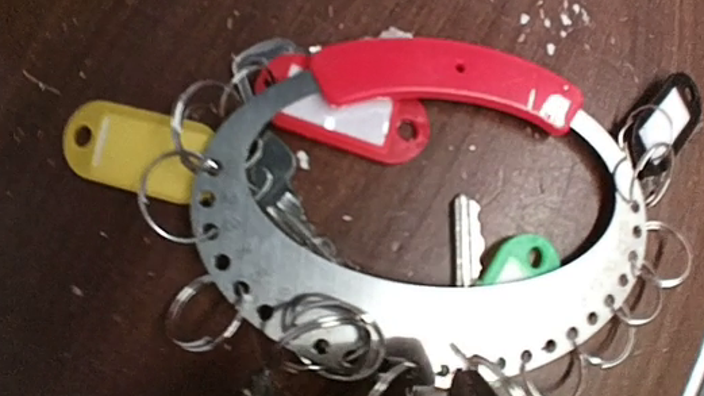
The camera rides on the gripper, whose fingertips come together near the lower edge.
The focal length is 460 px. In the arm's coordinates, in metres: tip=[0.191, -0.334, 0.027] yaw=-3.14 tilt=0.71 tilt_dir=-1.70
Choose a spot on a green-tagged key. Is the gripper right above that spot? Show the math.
Green-tagged key: at (527, 257)
Where the gripper would land: (361, 378)
Gap right in the image: about 0.048 m
Gap up in the image: about 0.030 m
Image right, in the arm's axes = (cos(yaw), sin(yaw)) = (cos(-3.14), sin(-3.14)) = (-1.000, -0.002)
Image up, in the arm's axes = (-sin(yaw), cos(yaw)) = (0.002, -1.000)
Move = gap right * image right + gap up * image up = 0.048 * (-1.000, -0.002) + 0.030 * (0.002, -1.000) = (-0.048, -0.030) m
Target = tip + move = (0.191, -0.334) + (-0.048, -0.030) = (0.143, -0.364) m
Distance to move = sqrt((-0.048)^2 + (-0.030)^2) = 0.057 m
Lined up (within 0.02 m)? 0.057 >= 0.02, so no
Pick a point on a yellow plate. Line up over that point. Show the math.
Yellow plate: at (112, 139)
Where the gripper would land: (361, 378)
Gap right in the image: about -0.068 m
Gap up in the image: about 0.059 m
Image right, in the arm's axes = (cos(yaw), sin(yaw)) = (cos(-3.14), sin(-3.14)) = (-1.000, -0.002)
Image up, in the arm's axes = (-sin(yaw), cos(yaw)) = (0.002, -1.000)
Move = gap right * image right + gap up * image up = -0.068 * (-1.000, -0.002) + 0.059 * (0.002, -1.000) = (0.068, -0.059) m
Target = tip + move = (0.191, -0.334) + (0.068, -0.059) = (0.259, -0.393) m
Distance to move = sqrt(0.068^2 + (-0.059)^2) = 0.090 m
Lined up already (within 0.02 m)? 0.090 >= 0.02, so no
